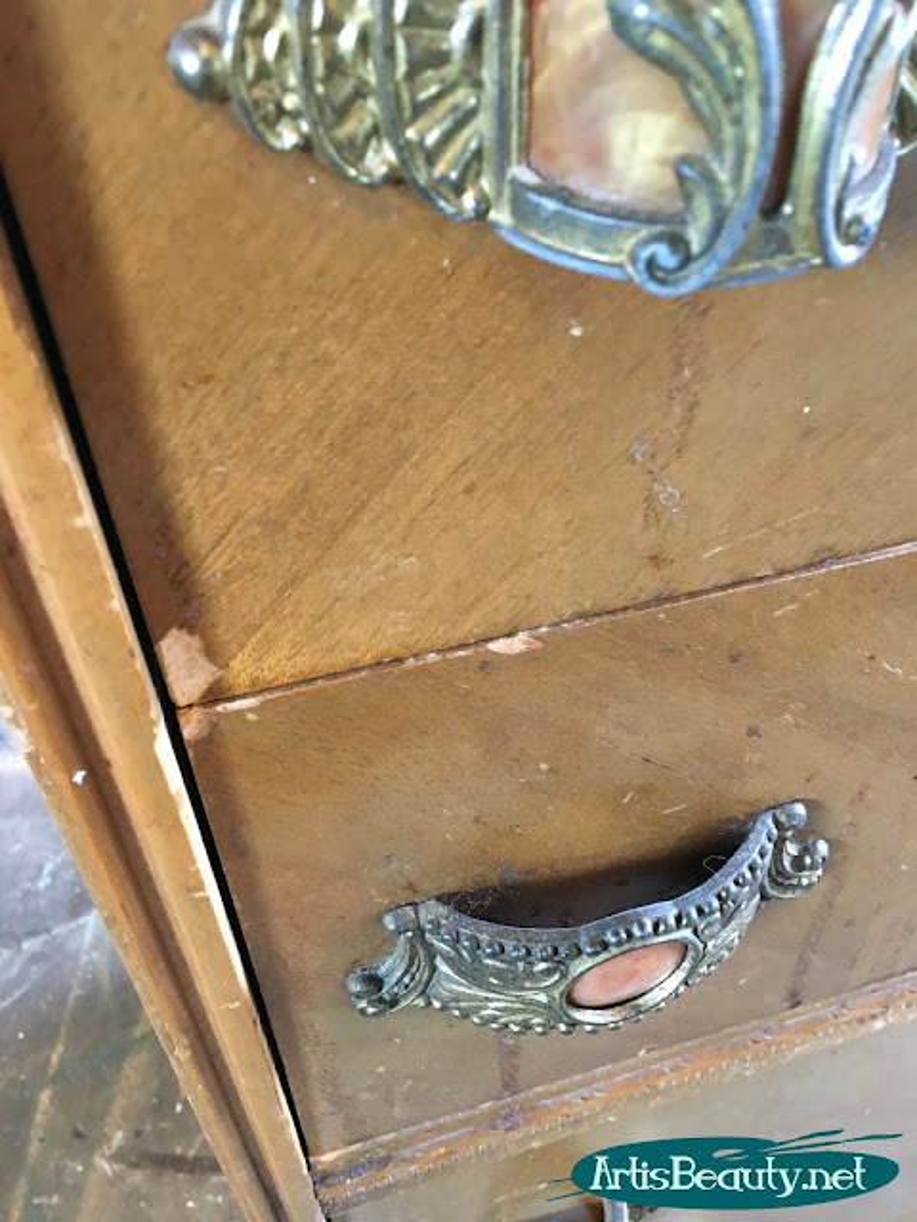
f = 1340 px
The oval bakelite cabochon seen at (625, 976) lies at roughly 0.292 metres from the camera.
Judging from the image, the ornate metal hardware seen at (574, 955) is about 0.100 metres long.
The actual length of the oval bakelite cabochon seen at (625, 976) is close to 0.028 metres.
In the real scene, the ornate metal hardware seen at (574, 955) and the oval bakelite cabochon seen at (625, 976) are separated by 0.024 metres, point to point.
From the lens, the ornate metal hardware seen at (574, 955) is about 0.274 metres away.
